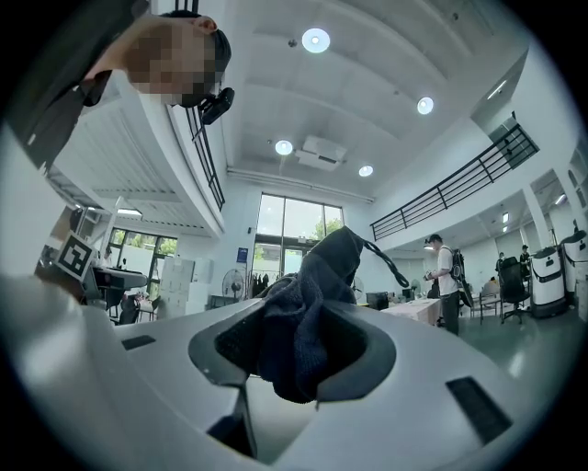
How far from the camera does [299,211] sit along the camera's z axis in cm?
539.7

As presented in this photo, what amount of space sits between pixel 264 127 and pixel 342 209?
4.51 metres

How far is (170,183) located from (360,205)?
6.71 meters

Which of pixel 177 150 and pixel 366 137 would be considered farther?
pixel 366 137

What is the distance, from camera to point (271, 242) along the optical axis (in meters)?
4.63

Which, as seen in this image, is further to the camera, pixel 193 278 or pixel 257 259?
pixel 257 259

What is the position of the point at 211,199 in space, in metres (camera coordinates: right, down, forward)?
(-1.720, -0.684, 2.613)

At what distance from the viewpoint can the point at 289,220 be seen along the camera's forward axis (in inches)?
202.08

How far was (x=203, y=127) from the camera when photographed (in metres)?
1.91

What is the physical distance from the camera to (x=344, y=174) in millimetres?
5755

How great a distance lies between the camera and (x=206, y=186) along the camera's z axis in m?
2.23

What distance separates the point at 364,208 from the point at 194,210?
648.7cm

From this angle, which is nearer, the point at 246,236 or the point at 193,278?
the point at 193,278

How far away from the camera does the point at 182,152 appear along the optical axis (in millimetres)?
1397

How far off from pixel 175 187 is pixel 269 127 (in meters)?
3.87

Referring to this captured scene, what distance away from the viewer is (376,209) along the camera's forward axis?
18.294 feet

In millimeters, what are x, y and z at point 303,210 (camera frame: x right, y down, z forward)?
(397, -865, 5479)
